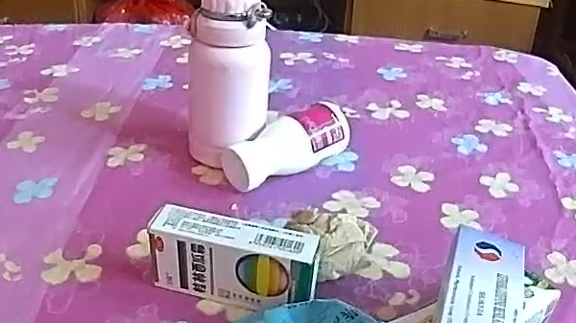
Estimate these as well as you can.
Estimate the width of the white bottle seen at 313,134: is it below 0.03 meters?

no

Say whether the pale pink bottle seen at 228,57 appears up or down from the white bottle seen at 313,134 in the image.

up

